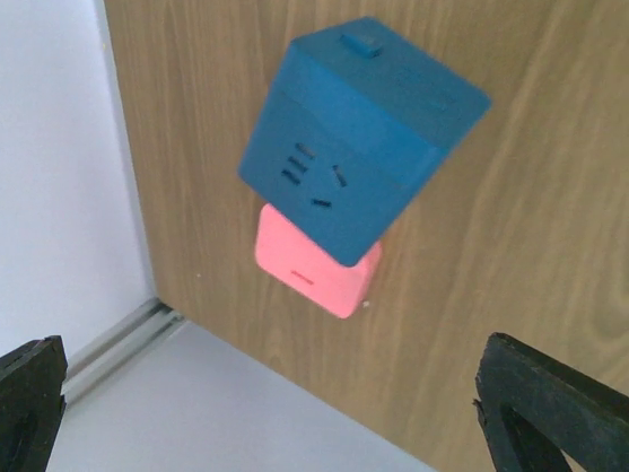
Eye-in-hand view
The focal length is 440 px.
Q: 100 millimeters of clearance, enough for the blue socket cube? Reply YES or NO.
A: YES
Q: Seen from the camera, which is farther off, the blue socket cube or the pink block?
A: The pink block is deeper.
